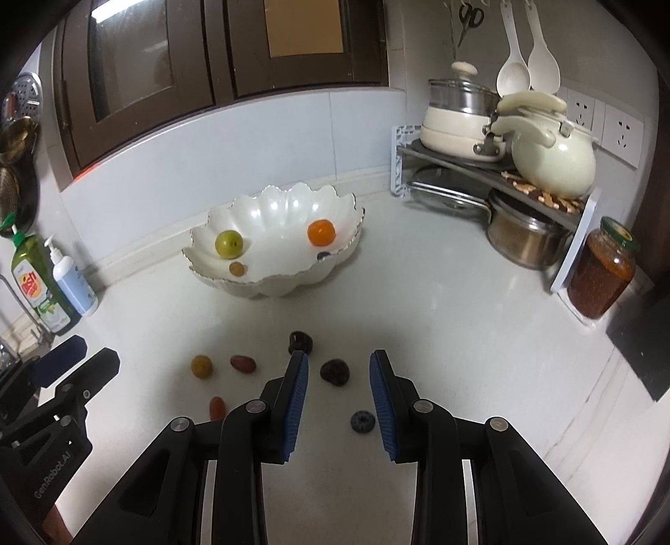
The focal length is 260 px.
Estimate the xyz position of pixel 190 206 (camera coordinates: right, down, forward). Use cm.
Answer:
(-29.3, -16.0, 43.3)

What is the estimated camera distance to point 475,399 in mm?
221

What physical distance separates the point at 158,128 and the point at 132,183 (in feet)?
0.413

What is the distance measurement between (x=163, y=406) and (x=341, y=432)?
210 millimetres

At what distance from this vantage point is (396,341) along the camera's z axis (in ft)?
0.937

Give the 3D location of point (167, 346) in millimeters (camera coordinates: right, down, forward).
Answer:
(-236, 81, 294)

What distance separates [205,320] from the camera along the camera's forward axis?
12.87 inches

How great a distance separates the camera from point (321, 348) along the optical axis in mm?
285

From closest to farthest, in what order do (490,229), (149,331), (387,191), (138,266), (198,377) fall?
(198,377)
(149,331)
(490,229)
(138,266)
(387,191)

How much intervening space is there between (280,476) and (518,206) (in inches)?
18.17

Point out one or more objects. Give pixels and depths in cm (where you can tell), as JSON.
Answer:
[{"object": "blueberry", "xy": [362, 421], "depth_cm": 20.8}, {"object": "dark wrinkled fruit", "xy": [335, 371], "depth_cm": 24.1}, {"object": "jar", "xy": [601, 273]}]

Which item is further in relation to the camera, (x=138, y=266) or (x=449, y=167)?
(x=138, y=266)

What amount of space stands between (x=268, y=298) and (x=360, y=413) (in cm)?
20.3

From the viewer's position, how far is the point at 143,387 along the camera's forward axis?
246 mm

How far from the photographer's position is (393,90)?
441mm

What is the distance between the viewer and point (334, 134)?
1.524 ft

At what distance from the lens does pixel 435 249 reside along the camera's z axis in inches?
16.01

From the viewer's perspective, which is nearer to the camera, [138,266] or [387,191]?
[138,266]
